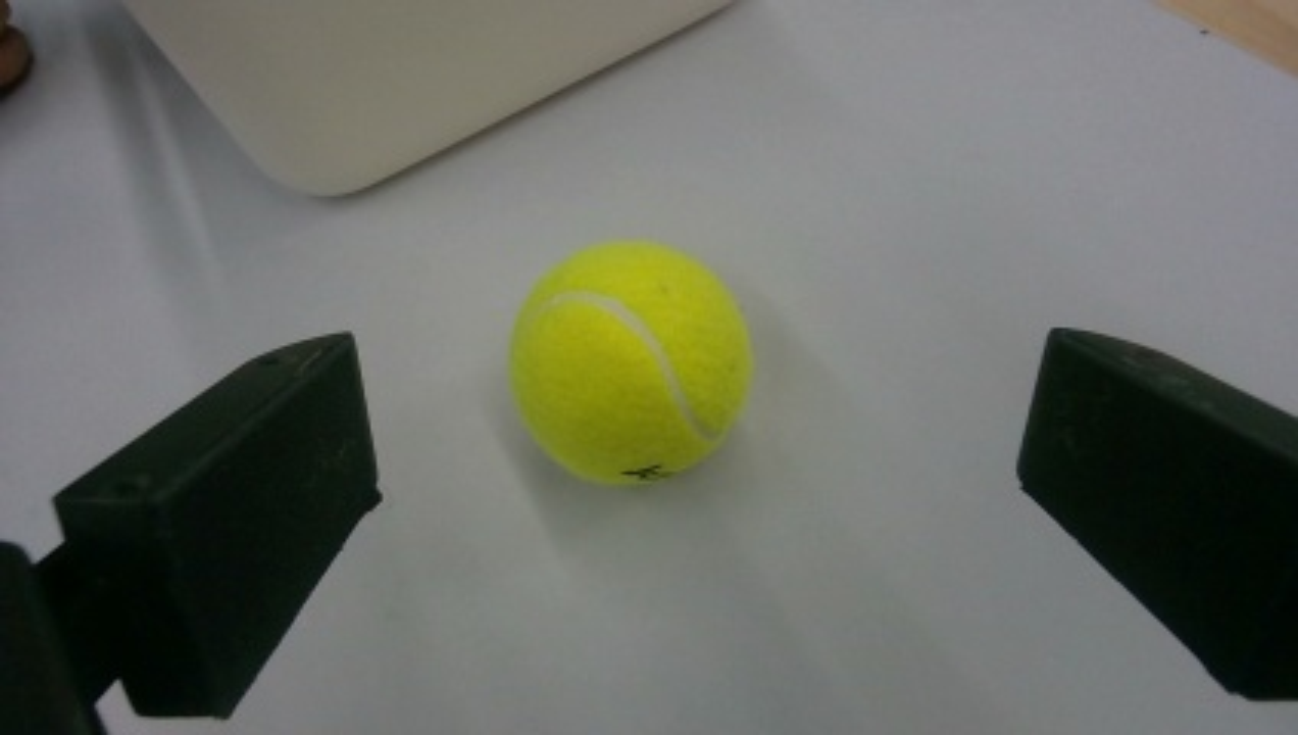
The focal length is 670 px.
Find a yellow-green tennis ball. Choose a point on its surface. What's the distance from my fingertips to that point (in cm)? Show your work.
Where the fingertips would meet: pixel (700, 405), depth ≈ 11.2 cm
Yellow-green tennis ball: pixel (629, 353), depth ≈ 15.6 cm
Ahead = object depth − fingertip depth = 15.6 − 11.2 = 4.4 cm
Right of the fingertips ≈ -1.3 cm
Down from the fingertips ≈ -1.0 cm
Total distance = √(ahead² + right² + down²) = √(4.4² + (-1.3)² + (-1.0)²) = 4.7 cm
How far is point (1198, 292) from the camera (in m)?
0.221
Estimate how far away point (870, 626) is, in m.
0.179
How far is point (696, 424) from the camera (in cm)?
16.3
